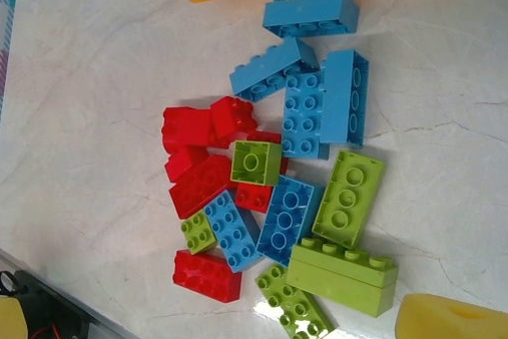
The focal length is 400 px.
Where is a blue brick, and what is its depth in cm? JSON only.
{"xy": [318, 15], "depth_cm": 28.0}
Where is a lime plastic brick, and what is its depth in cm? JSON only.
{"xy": [258, 158], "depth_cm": 29.2}
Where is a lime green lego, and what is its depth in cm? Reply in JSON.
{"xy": [302, 317], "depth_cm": 29.3}
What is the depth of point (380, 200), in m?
0.272
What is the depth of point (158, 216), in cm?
41.8
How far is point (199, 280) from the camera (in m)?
0.350
